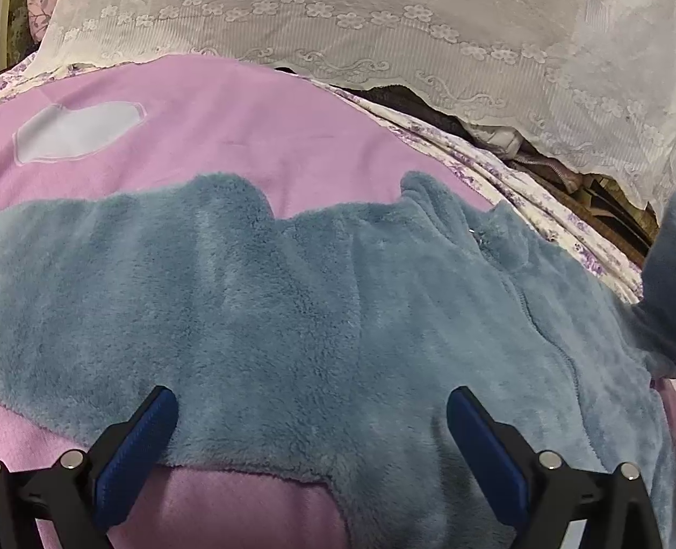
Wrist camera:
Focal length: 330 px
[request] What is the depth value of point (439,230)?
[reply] 9.7 in.
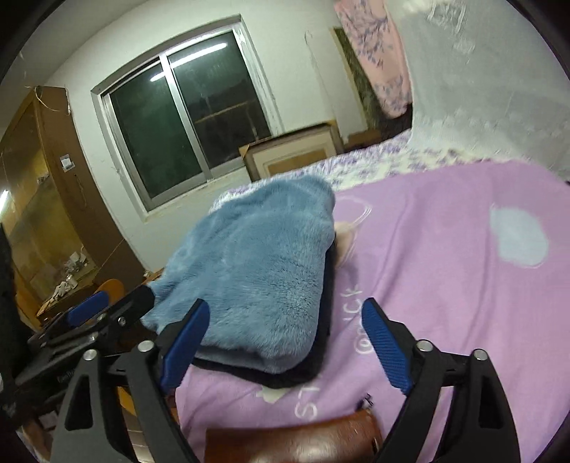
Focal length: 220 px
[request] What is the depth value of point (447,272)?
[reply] 9.1 in.
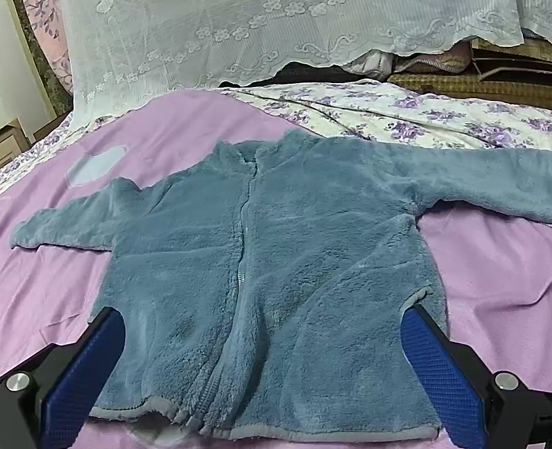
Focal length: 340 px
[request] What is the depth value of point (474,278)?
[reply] 11.2 in.
